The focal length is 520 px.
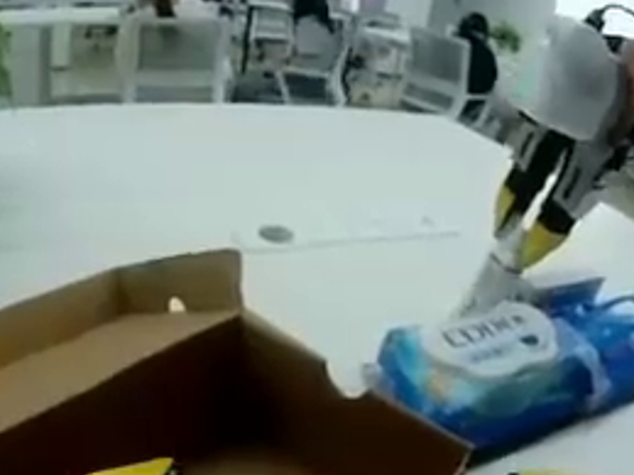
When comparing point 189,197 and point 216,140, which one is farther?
point 216,140

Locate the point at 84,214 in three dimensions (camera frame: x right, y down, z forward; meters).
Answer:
(-0.264, -0.028, 0.549)

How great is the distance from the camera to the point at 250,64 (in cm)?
350.5

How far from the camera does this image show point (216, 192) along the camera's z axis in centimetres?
65.4

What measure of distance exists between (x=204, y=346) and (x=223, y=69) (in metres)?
2.333

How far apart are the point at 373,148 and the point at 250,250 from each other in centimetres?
47.0

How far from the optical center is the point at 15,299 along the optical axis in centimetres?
39.5

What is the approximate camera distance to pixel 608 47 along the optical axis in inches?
10.89

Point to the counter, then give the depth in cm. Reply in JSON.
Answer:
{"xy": [334, 192], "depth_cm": 71.7}

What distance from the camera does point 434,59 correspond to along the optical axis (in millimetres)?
3146

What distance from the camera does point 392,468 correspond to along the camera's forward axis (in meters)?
0.251

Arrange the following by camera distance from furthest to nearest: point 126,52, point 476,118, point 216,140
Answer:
1. point 476,118
2. point 126,52
3. point 216,140

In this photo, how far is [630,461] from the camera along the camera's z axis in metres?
0.326

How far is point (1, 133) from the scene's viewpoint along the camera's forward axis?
75.7 centimetres

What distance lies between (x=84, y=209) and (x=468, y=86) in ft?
10.008

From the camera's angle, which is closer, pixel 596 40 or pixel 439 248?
pixel 596 40

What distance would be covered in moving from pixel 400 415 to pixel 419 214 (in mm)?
479

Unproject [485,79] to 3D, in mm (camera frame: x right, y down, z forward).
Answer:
(1121, -1064, 3239)
